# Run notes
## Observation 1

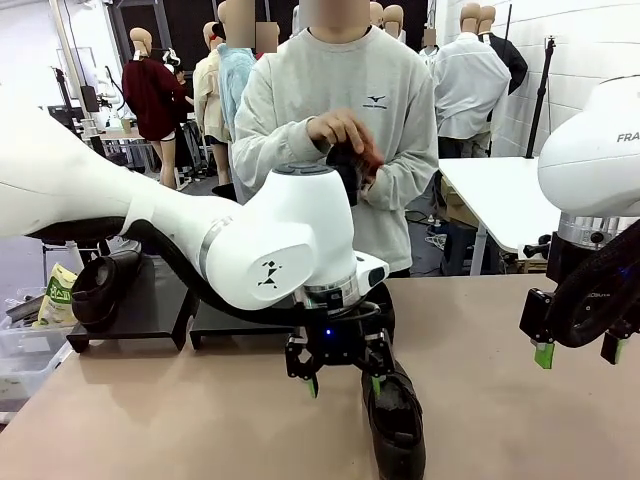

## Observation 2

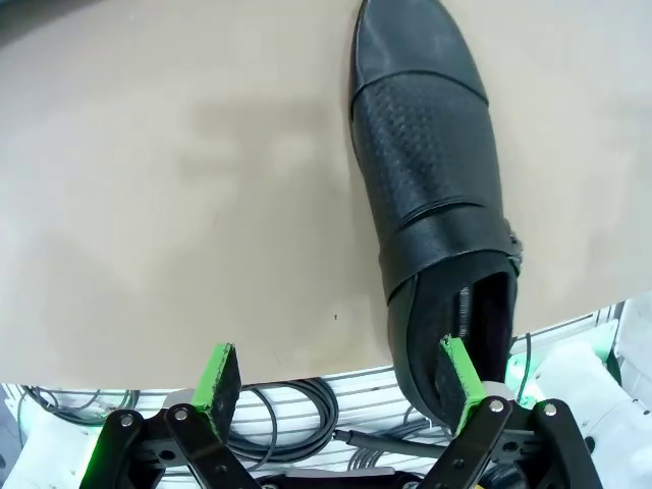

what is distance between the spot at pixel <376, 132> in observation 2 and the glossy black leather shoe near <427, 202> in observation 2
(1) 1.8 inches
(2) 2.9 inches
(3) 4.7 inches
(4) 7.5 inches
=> 1
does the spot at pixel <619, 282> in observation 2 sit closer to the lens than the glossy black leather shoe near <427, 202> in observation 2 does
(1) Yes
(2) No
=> 2
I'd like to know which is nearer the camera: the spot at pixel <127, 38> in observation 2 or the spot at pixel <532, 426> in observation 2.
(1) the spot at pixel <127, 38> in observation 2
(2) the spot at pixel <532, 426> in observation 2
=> 2
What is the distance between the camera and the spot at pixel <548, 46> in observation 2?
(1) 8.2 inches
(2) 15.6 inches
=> 1
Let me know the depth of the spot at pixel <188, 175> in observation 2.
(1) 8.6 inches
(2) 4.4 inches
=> 1
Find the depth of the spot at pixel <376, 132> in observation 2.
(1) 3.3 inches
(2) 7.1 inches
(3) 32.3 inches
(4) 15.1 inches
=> 2
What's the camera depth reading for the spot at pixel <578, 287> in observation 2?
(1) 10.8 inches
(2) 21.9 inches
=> 1
